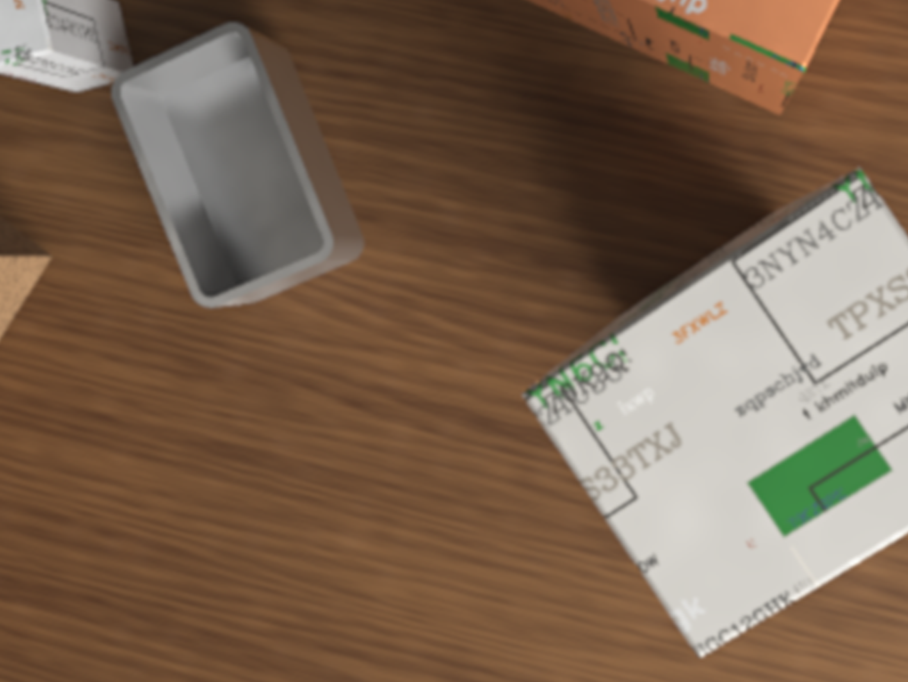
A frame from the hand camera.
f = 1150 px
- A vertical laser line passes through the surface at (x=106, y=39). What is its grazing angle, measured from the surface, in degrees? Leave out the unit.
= 0
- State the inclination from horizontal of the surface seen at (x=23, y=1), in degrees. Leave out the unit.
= 1
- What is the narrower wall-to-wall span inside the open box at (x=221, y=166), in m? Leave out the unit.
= 0.042
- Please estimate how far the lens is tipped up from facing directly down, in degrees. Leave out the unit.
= 13
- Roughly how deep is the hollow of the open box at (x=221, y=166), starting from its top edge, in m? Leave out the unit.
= 0.028
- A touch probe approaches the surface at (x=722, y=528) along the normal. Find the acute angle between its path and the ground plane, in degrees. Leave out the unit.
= 90
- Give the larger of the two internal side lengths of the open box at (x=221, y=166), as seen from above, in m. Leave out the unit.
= 0.071
